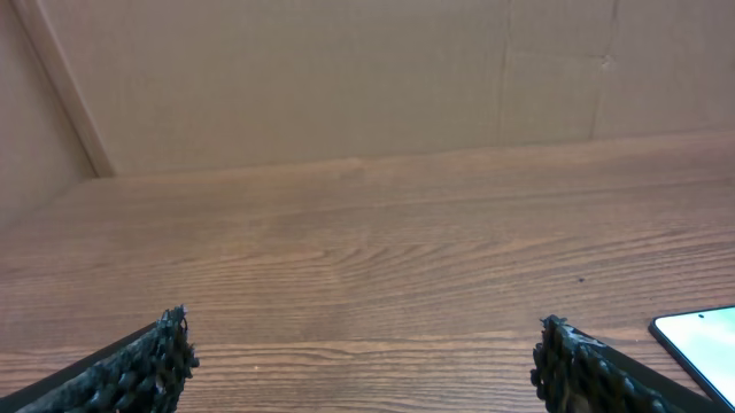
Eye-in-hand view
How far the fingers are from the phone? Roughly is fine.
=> 292 mm
